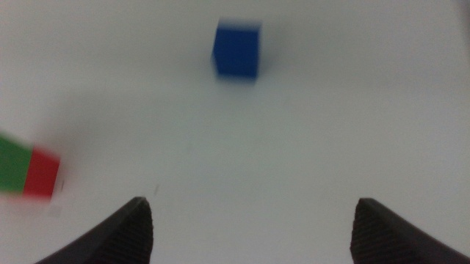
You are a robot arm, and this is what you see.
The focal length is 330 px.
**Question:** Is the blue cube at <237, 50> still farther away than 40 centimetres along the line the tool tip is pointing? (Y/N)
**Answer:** N

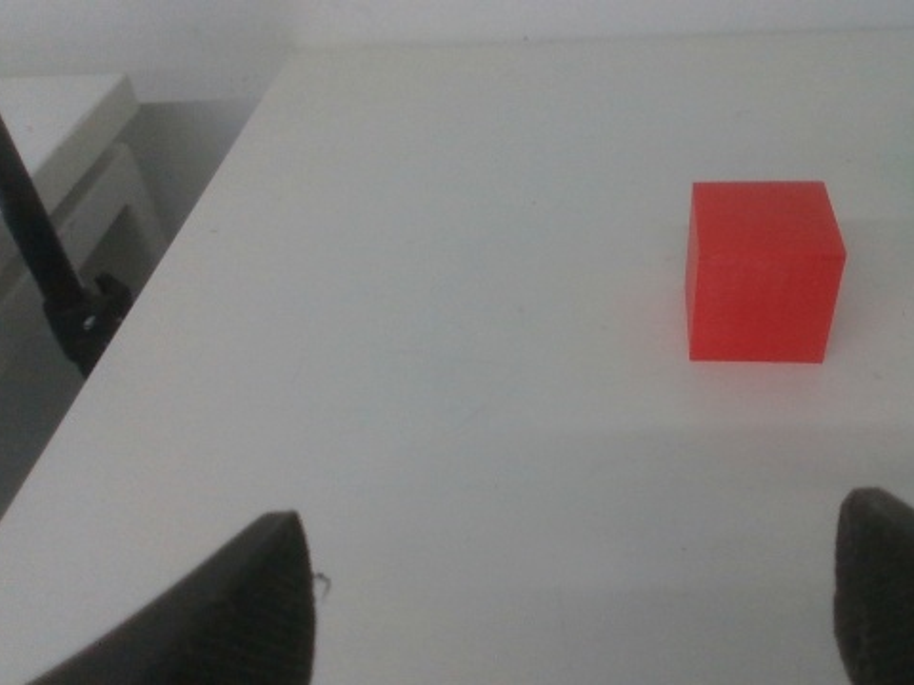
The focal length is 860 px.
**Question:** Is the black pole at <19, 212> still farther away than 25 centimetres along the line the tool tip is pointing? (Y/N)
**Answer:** Y

